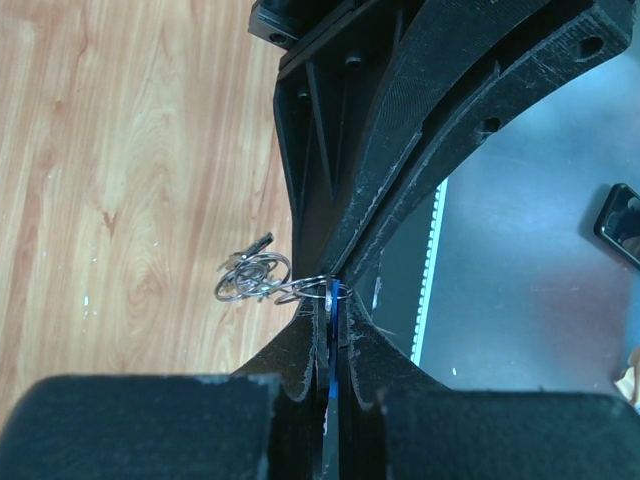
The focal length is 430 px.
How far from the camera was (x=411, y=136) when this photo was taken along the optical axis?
0.407ft

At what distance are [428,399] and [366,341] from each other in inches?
2.50

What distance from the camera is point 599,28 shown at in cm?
10.1

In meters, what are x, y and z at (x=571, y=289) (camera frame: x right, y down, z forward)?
(0.320, 0.063, 0.534)

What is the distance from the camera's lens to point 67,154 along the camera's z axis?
395 millimetres

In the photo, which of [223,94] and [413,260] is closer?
[223,94]

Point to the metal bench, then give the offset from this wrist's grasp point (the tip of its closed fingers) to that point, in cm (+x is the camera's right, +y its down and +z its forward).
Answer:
[525, 300], offset (24.7, 5.5, 36.7)

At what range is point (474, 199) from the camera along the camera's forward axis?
49.7 cm

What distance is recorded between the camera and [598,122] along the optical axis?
544 mm

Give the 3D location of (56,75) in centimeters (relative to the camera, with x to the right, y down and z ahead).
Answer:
(-23.4, -14.7, 39.2)

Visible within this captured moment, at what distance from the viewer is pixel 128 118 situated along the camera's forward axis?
1.337 feet

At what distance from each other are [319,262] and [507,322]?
0.438 metres

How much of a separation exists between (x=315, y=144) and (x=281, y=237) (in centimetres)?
29.2

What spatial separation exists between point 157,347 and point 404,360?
379 millimetres

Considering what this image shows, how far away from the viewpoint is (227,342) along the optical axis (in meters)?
0.432

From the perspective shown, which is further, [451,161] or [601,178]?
[601,178]

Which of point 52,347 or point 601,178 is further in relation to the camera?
point 601,178

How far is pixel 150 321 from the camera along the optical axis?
41.4 centimetres
